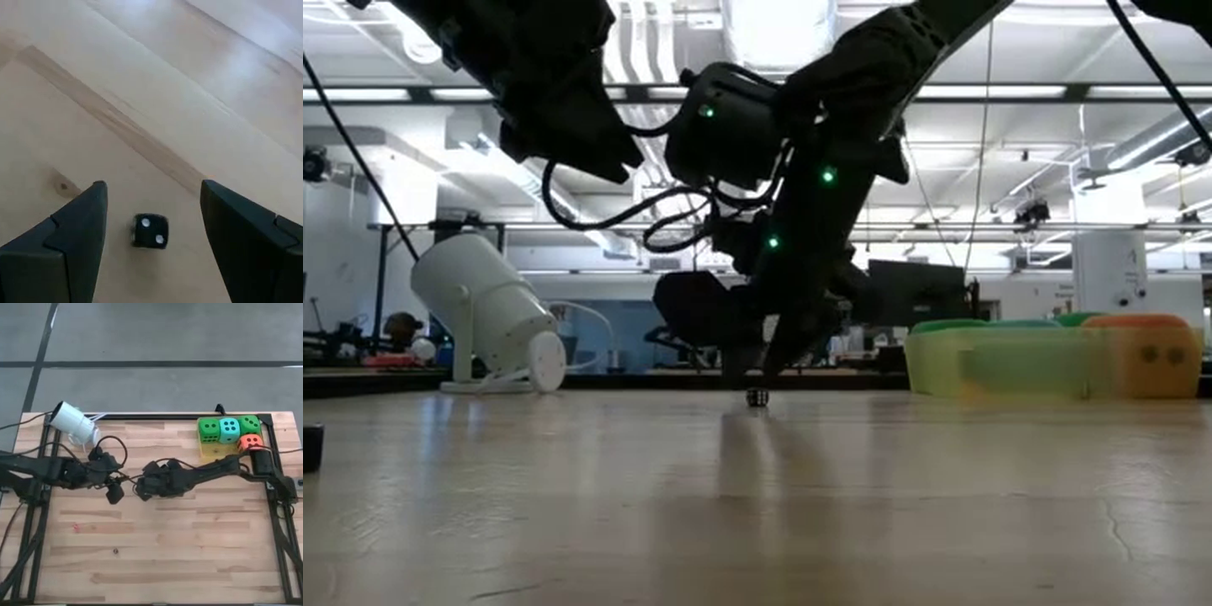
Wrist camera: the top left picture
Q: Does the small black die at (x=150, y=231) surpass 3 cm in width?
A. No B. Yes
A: A
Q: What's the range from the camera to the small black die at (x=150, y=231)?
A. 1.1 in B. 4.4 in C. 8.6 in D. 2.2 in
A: B
